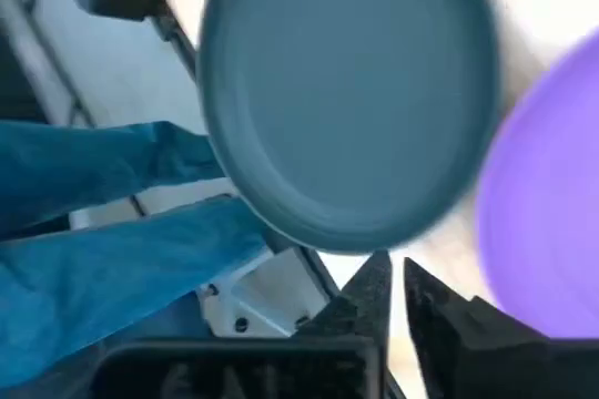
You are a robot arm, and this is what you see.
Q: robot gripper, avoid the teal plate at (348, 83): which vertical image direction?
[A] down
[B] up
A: [A]
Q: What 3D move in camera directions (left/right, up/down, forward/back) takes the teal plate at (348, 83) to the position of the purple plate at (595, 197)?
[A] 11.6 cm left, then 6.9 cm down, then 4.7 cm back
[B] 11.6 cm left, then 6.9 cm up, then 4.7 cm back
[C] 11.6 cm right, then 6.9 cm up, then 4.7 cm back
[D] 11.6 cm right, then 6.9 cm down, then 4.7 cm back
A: [D]
